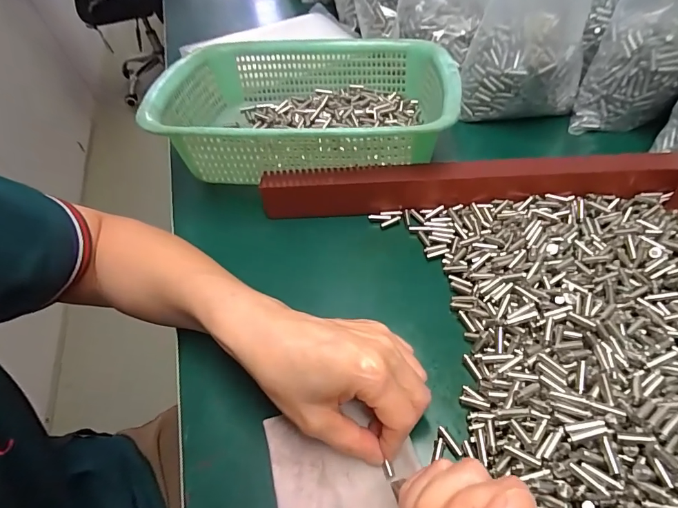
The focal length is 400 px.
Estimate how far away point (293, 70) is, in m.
0.39
